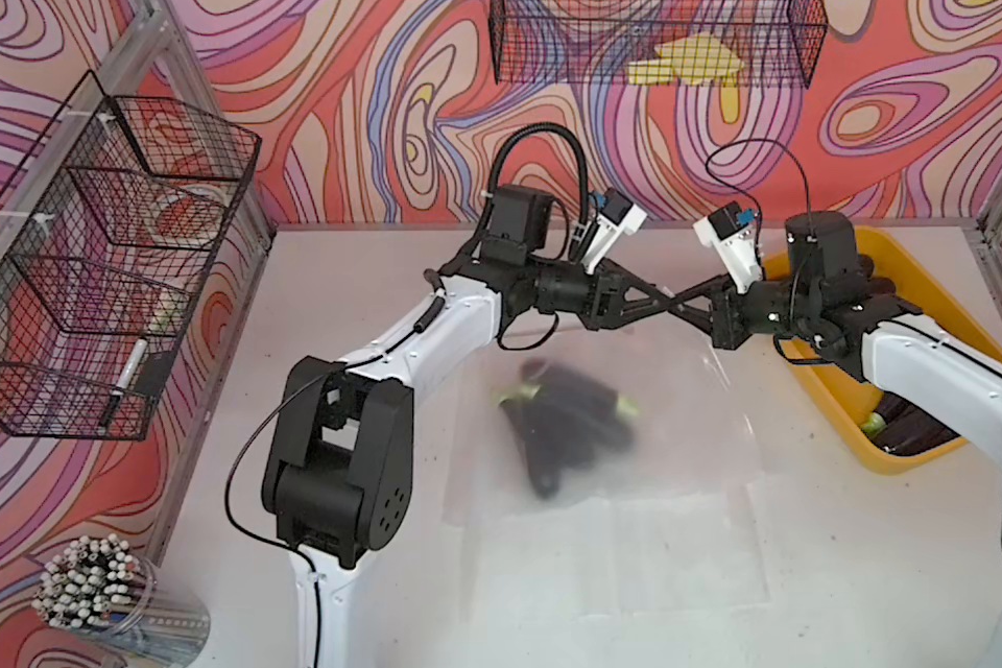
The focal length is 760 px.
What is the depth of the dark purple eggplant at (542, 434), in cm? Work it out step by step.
Opposite edges: (528, 385), (557, 484)
Actual size ~ 12.7 cm
Size in the image = sqrt((557 - 528)**2 + (484 - 385)**2) = 103 px
Distance from the camera = focal length * actual size / size in the image = 760 * 12.7 / 103 = 93.7 cm
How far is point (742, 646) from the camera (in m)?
0.83
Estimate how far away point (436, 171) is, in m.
1.19
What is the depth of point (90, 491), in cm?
84.7
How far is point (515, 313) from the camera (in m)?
0.74
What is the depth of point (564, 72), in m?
1.06
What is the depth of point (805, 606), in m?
0.85
